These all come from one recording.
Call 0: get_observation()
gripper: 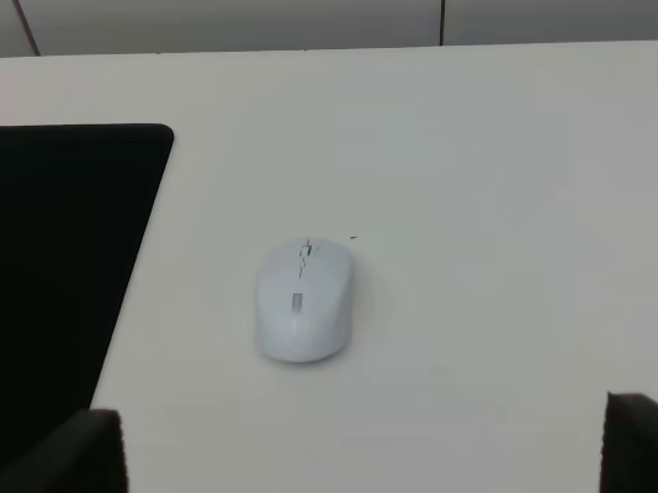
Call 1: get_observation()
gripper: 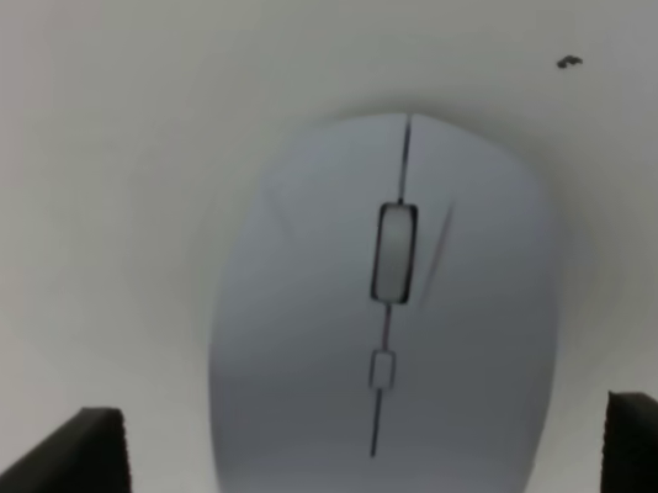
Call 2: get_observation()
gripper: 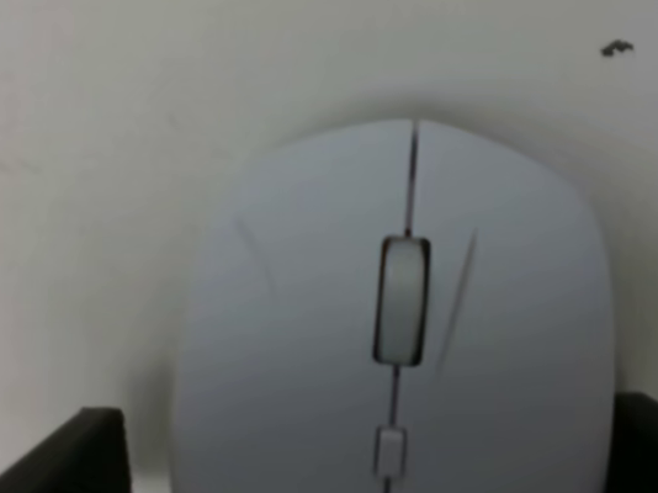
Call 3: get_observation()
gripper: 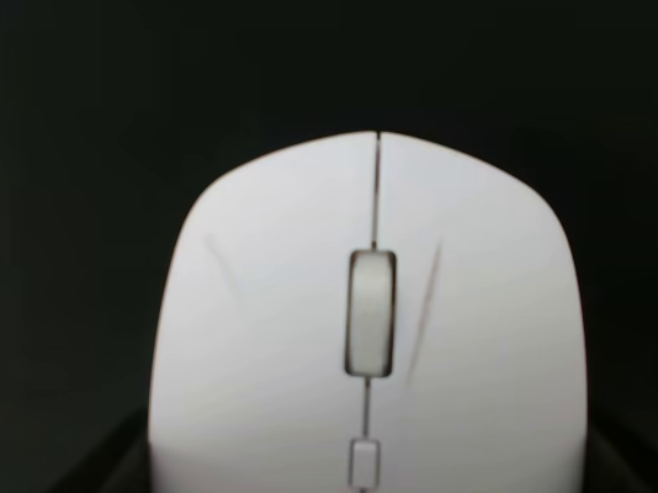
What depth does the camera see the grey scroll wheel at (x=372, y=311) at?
Approximately 10.3cm.

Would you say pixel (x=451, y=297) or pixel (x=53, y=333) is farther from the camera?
That's pixel (x=53, y=333).

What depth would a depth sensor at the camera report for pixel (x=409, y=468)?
Somewhere near 10.1cm.

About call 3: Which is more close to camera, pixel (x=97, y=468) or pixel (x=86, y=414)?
Closer: pixel (x=97, y=468)

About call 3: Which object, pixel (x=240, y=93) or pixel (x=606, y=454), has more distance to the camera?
I think pixel (x=240, y=93).

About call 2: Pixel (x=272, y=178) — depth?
10.4cm, roughly.

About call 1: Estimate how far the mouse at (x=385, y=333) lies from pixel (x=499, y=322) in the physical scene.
I get 1.9cm.

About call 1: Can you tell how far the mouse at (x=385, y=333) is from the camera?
Estimated at 12.5cm.

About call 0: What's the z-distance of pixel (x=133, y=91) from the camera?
Looks like 64.2cm.

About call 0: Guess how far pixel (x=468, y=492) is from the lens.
The camera is 39.1cm from pixel (x=468, y=492).

